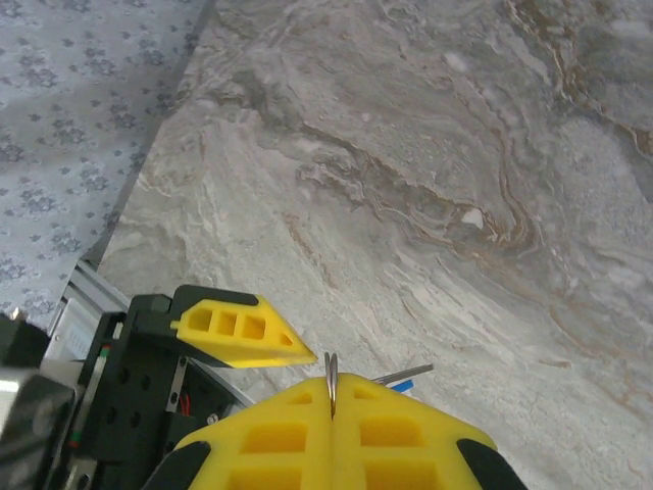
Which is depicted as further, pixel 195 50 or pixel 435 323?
pixel 195 50

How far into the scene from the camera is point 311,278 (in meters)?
0.468

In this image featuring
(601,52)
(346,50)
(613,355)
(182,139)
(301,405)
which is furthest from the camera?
(182,139)

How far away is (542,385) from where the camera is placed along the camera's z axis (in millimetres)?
341

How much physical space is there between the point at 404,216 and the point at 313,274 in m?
0.124

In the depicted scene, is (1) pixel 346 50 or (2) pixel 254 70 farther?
(2) pixel 254 70

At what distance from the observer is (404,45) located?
47.0 centimetres

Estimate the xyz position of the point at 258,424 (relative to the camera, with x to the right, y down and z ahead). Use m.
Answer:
(-0.012, 0.032, 0.071)

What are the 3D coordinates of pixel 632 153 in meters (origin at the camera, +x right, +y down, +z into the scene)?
(0.265, -0.080, 0.343)

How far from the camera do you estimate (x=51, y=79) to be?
564mm

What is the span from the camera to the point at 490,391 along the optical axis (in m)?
0.359

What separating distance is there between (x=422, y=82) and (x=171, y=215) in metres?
0.402

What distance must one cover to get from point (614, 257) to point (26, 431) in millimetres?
401

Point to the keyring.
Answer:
(330, 370)

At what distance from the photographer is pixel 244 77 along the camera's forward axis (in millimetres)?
587

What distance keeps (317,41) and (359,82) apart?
0.330ft

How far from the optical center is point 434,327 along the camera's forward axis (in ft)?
1.290

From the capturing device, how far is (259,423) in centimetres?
7.1
